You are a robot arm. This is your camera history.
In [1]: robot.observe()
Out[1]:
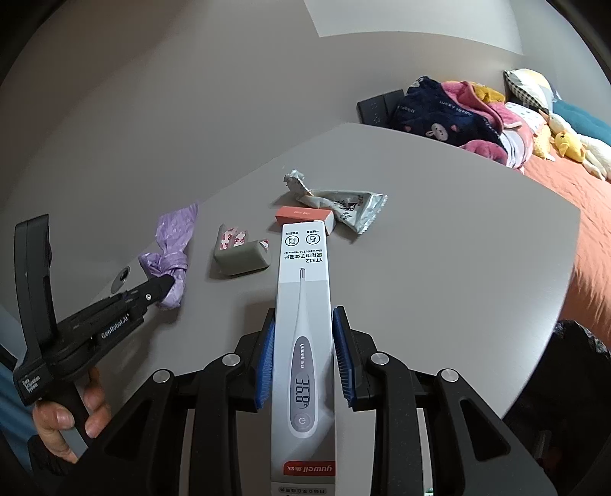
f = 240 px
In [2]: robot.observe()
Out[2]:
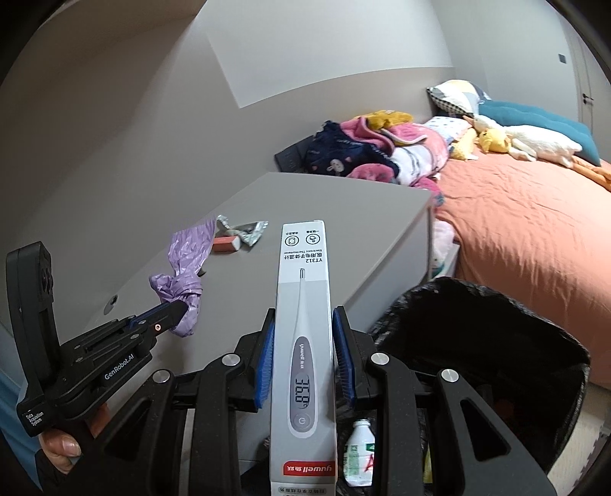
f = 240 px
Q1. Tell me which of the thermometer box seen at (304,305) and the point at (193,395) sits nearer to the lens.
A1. When the thermometer box seen at (304,305) and the point at (193,395) are compared by distance to the camera, the closer is the point at (193,395).

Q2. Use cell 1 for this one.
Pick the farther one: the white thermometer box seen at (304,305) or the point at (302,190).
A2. Of the two, the white thermometer box seen at (304,305) and the point at (302,190), the farther is the point at (302,190).

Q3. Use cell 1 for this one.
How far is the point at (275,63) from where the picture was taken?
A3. The point at (275,63) lies at roughly 326 millimetres from the camera.

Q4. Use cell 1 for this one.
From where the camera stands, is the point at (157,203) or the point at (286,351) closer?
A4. Of the two, the point at (157,203) and the point at (286,351), the one nearest the camera is the point at (286,351).

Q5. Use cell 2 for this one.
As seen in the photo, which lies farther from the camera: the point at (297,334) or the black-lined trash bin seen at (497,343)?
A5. Given the point at (297,334) and the black-lined trash bin seen at (497,343), the farther one from the lens is the black-lined trash bin seen at (497,343).

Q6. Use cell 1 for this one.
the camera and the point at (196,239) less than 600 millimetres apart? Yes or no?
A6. yes

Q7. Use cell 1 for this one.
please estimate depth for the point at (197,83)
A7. Along the camera's viewing axis, the point at (197,83) is 284 millimetres out.

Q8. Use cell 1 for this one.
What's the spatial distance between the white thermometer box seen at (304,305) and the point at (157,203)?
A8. The real-world distance between the white thermometer box seen at (304,305) and the point at (157,203) is approximately 394 millimetres.

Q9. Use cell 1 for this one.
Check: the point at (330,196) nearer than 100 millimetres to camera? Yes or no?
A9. no

